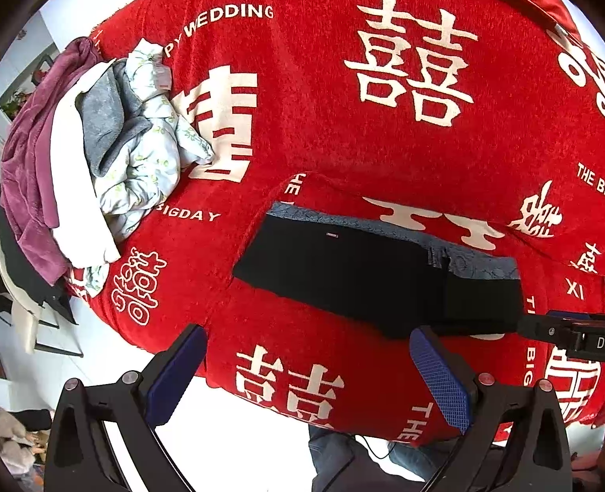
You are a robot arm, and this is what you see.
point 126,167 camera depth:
410 millimetres
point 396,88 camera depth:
371 millimetres
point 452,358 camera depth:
75 millimetres
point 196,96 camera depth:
474 millimetres
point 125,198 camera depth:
431 millimetres
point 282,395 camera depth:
386 millimetres
